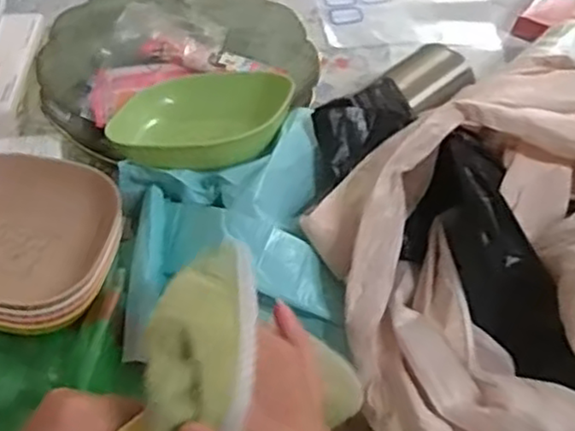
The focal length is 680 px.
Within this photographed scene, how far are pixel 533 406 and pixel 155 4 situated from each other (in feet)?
1.584

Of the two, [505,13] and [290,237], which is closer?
[290,237]

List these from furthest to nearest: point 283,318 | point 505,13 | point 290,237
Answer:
point 505,13 > point 290,237 > point 283,318

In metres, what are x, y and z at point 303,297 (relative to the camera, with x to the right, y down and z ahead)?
(0.009, 0.057, 0.482)

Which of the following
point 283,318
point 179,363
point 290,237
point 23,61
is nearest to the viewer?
point 179,363

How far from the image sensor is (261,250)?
0.485 metres

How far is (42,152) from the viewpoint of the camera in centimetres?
53.4

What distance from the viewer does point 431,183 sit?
0.508 metres

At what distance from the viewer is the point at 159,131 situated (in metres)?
0.566

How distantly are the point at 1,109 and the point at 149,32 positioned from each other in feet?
0.615

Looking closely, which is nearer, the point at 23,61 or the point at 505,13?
the point at 23,61

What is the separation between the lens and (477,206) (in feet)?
1.512

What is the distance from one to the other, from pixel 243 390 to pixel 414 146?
0.240 metres

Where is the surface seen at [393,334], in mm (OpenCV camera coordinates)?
(65, 78, 469)

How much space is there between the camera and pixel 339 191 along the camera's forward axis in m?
0.496

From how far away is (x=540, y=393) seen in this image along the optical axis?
0.436 m

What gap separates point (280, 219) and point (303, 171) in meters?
0.043

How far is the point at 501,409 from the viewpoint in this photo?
424mm

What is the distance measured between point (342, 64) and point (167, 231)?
274mm

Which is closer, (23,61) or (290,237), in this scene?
(290,237)

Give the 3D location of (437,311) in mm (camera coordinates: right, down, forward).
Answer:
(93, 63, 471)

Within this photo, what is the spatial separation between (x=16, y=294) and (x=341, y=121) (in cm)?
26.6

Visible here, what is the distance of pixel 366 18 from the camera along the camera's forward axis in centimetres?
73.4
